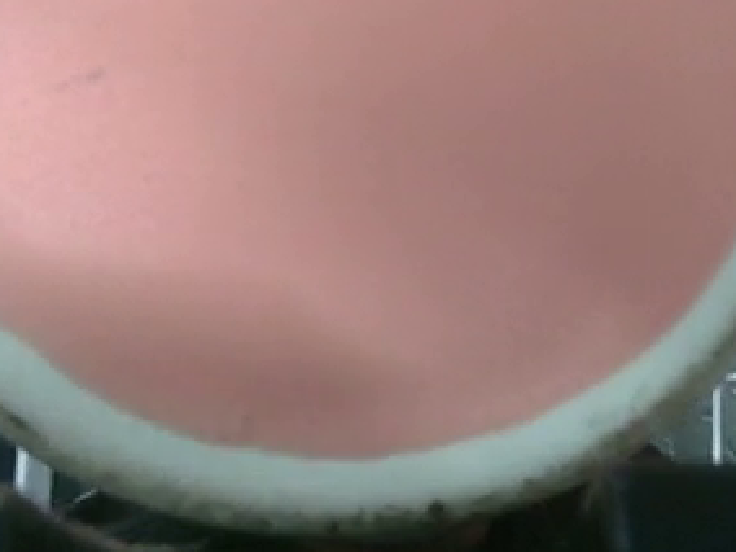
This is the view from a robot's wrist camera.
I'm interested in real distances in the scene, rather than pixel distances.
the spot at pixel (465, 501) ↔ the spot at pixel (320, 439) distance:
9 mm
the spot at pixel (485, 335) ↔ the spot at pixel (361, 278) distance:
8 mm
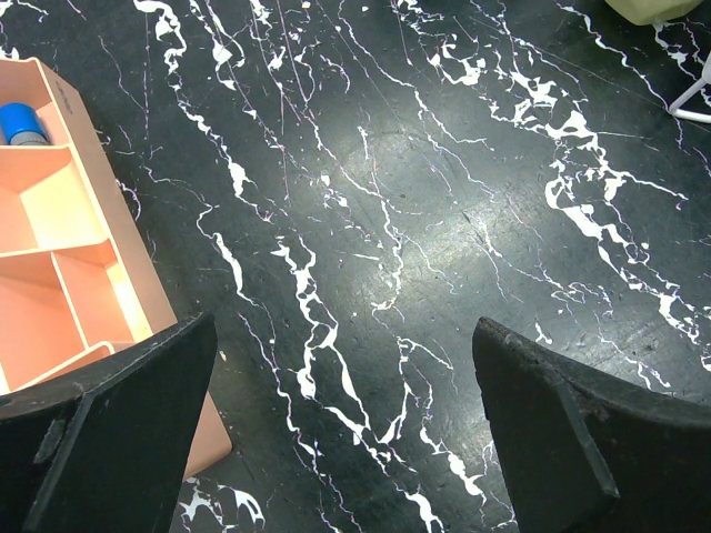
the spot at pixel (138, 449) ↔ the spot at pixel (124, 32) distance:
394 mm
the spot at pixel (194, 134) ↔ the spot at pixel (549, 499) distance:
338 mm
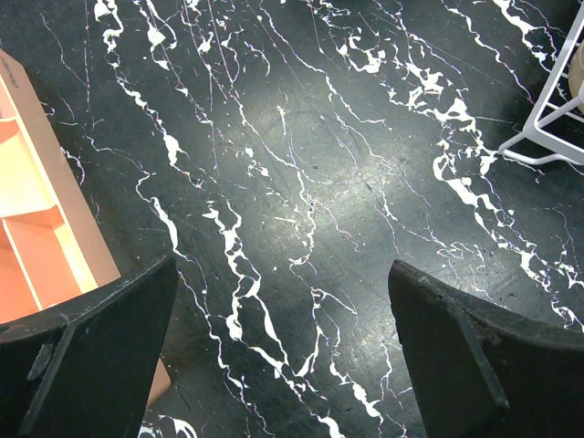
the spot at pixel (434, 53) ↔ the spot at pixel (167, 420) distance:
381 mm
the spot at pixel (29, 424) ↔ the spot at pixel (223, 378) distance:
231 mm
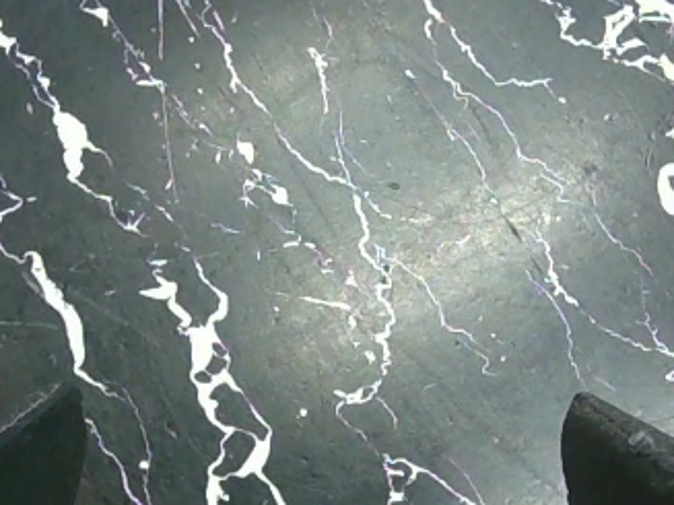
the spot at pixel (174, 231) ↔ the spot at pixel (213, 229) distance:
15 mm
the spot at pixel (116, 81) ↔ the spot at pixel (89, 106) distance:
14 mm
